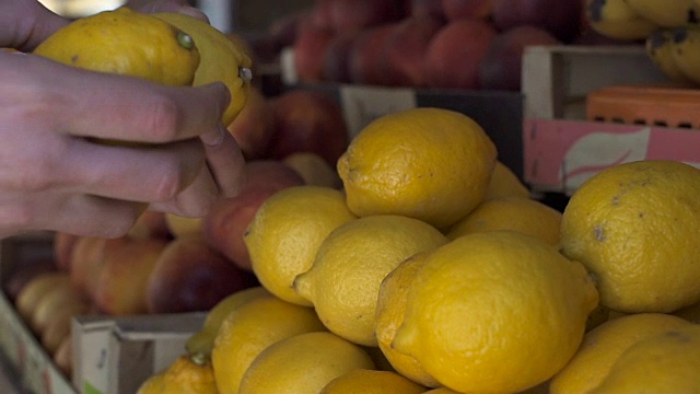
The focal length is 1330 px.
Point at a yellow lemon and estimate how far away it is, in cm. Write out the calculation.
Pixel: (126, 46)
Endpoints: (43, 42), (198, 55)
Size in pixels = sqrt((198 - 43)^2 + (55 - 42)^2) = 156 px
True size ≈ 7.1 cm
Depth = focal length * true size / size in pixels = 1330 * 7.1 / 156 = 60.5 cm
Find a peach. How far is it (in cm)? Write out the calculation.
Pixel: (193, 278)
Endpoints: (147, 286), (251, 273)
Size in pixels = sqrt((251 - 147)^2 + (286 - 273)^2) = 105 px
True size ≈ 8.2 cm
Depth = focal length * true size / size in pixels = 1330 * 8.2 / 105 = 103.9 cm
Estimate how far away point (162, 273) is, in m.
1.049
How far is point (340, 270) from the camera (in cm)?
67.4
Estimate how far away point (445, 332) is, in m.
0.567
